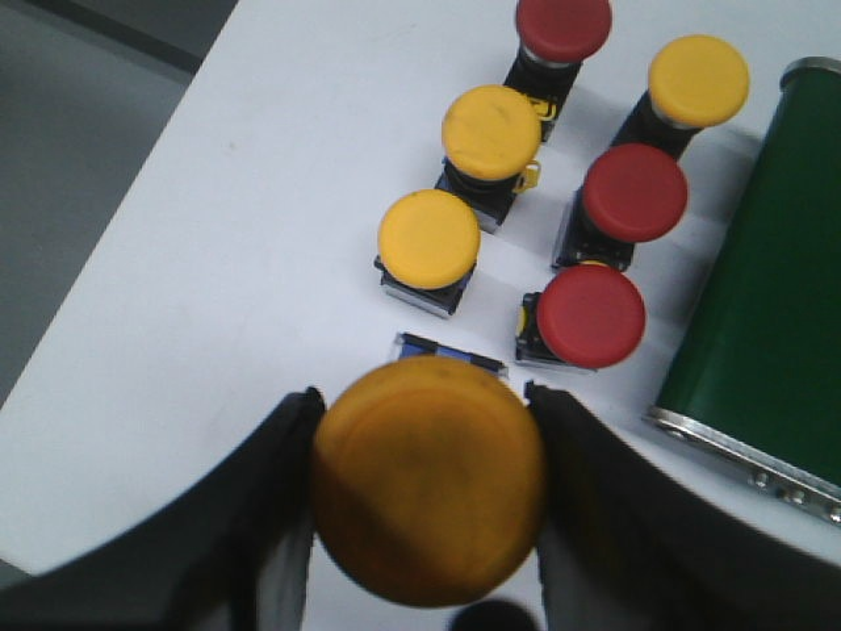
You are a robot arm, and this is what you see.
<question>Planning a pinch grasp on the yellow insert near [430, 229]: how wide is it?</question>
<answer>3.7 centimeters</answer>
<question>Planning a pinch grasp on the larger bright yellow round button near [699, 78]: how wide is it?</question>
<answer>3.7 centimeters</answer>
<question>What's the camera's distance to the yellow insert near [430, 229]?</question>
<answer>23.8 centimeters</answer>
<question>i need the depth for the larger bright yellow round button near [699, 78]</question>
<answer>24.9 centimeters</answer>
